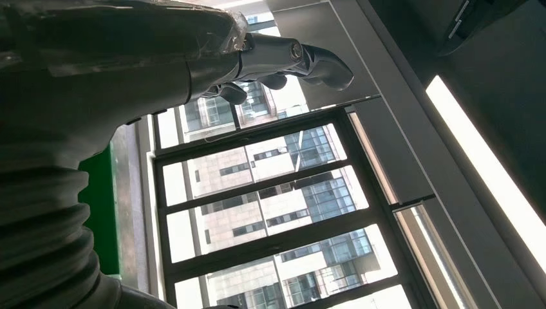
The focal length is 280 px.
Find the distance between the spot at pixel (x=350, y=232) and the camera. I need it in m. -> 2.45
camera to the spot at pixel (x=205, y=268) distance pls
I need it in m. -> 2.40
